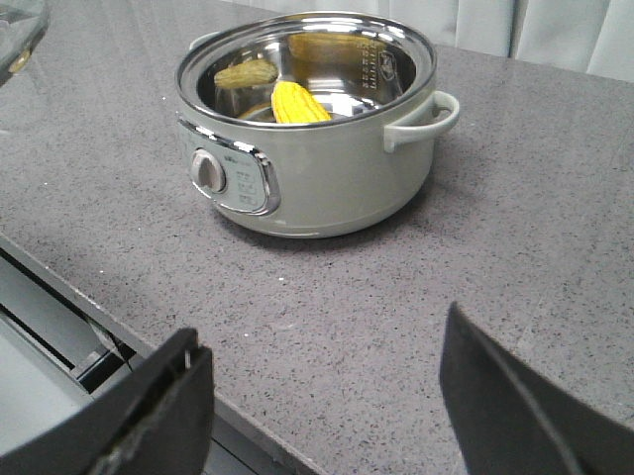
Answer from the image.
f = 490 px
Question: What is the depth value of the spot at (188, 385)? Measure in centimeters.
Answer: About 9.9 cm

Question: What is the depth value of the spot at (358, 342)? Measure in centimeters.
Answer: About 38.0 cm

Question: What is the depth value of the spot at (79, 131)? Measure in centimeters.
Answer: About 65.6 cm

